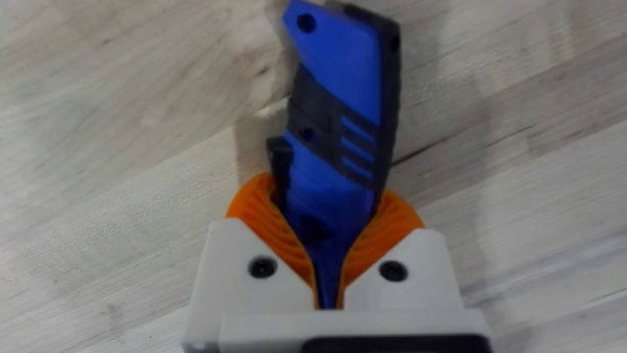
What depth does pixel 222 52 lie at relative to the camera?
159 millimetres

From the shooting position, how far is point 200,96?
6.65 inches

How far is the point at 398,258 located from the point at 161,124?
4.86 inches

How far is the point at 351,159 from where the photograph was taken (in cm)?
15.3

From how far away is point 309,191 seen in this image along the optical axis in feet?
0.54

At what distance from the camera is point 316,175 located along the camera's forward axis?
0.16m

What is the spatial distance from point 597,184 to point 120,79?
25.4 cm

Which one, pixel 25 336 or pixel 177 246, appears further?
pixel 25 336

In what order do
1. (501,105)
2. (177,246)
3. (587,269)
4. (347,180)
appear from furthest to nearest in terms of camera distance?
(587,269) → (177,246) → (501,105) → (347,180)

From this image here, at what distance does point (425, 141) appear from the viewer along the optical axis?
0.617 ft

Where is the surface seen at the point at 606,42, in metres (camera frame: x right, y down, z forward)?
(0.132, -0.061, 0.166)

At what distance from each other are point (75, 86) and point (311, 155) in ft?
0.36

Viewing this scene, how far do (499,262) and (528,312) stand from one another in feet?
0.20

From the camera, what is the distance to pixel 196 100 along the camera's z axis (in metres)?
0.17

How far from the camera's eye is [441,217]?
214 millimetres

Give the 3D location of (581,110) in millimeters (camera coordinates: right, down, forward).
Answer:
(134, -33, 184)

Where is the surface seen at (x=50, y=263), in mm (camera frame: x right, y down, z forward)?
(-153, 51, 216)

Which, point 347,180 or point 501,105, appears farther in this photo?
point 501,105

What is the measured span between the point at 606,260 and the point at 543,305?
1.99 inches

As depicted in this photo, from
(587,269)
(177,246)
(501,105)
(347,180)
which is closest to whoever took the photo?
(347,180)

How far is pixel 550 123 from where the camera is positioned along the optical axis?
187 millimetres

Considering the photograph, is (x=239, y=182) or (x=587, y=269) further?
(x=587, y=269)
